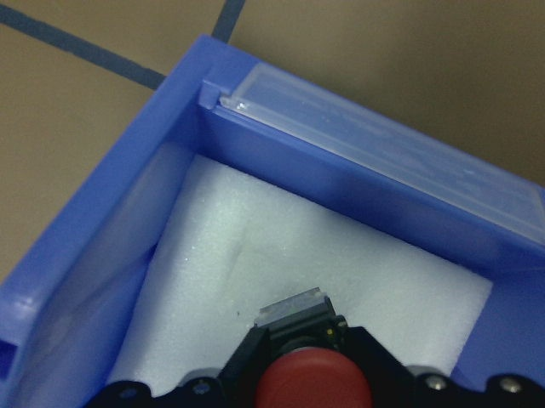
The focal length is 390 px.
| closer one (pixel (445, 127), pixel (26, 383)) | pixel (26, 383) |
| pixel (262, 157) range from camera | 18cm |
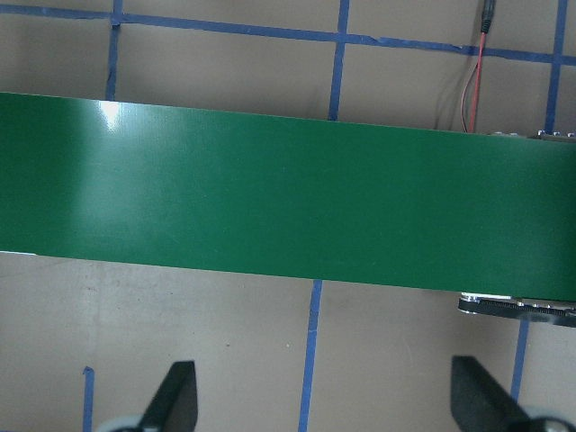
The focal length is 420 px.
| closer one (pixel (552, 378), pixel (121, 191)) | pixel (121, 191) |
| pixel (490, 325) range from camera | 47cm |
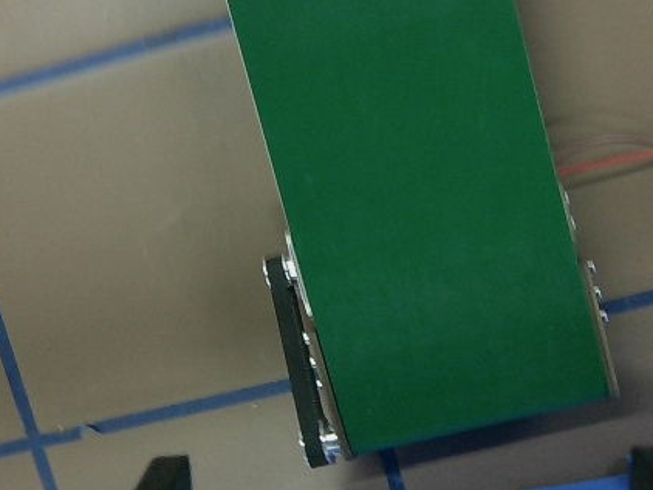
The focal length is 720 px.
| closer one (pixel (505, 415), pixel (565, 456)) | pixel (505, 415) |
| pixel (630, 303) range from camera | 46cm |
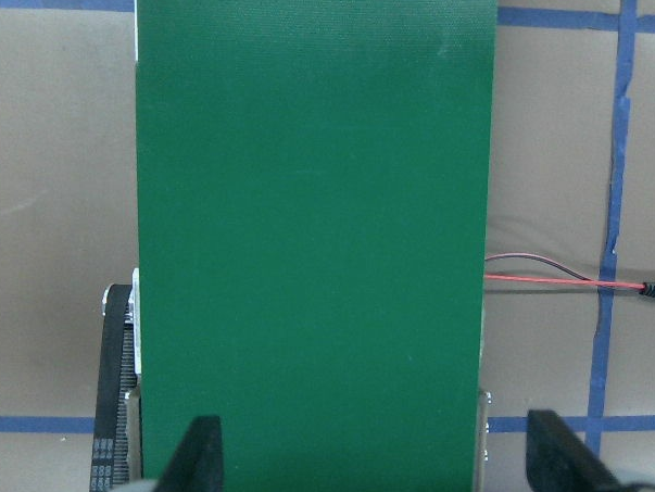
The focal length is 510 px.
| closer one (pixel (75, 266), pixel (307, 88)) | pixel (307, 88) |
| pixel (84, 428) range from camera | 30cm |
